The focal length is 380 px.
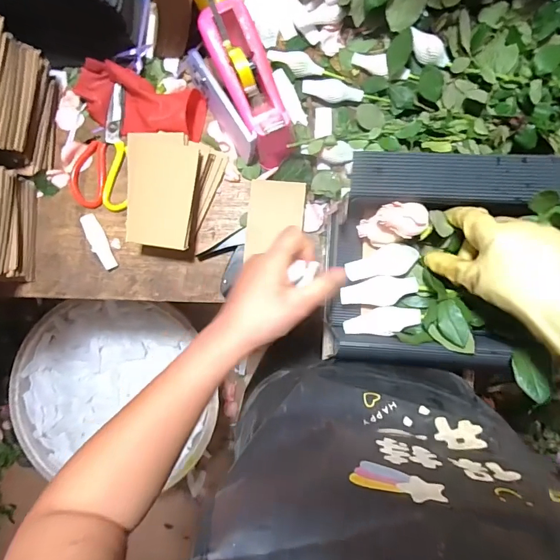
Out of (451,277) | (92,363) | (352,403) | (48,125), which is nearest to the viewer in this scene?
(352,403)

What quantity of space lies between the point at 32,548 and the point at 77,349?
2.693ft

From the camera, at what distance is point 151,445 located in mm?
341

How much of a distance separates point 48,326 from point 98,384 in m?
0.21

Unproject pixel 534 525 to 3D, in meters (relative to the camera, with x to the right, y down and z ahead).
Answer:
(0.123, 0.118, 0.200)

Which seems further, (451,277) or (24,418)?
(24,418)

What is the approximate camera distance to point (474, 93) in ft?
1.66

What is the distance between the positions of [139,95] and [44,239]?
0.850 ft

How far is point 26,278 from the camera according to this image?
555mm

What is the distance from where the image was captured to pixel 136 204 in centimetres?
51.4

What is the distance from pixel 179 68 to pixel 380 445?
1.840 ft

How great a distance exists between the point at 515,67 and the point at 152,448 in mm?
632

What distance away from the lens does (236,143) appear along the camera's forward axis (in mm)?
546

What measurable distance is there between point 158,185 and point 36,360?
2.600 feet

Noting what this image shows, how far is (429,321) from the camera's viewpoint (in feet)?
1.37

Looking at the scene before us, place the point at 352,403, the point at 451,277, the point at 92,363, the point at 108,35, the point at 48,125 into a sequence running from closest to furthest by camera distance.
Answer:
the point at 352,403, the point at 451,277, the point at 108,35, the point at 48,125, the point at 92,363

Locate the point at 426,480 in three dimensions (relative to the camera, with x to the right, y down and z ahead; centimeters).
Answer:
(8.1, 11.0, 22.4)

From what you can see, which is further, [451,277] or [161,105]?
[161,105]

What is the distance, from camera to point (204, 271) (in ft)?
1.87

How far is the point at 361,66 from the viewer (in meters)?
0.54

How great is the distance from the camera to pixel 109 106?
54.7 centimetres

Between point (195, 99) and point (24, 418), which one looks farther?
point (24, 418)

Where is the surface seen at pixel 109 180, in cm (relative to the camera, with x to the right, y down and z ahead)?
(-25.9, -15.2, 56.0)
